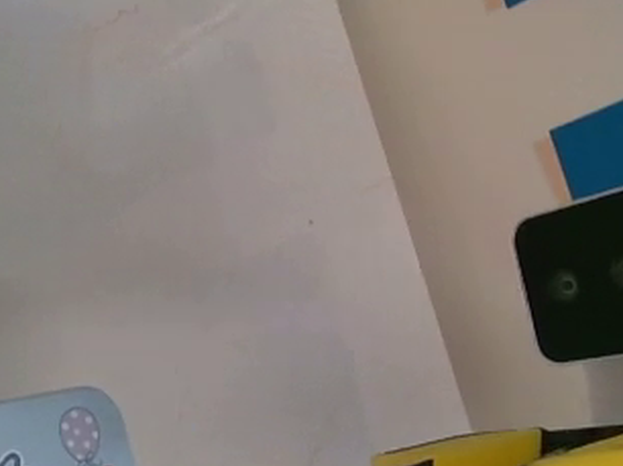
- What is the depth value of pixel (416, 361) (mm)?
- approx. 619 millimetres
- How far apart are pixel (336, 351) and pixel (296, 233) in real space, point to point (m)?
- approx. 0.083 metres
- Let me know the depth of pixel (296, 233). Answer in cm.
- approx. 53.8 centimetres
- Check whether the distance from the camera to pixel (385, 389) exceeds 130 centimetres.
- no
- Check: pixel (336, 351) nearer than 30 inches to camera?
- yes
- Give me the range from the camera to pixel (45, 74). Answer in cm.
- approx. 39.7 centimetres
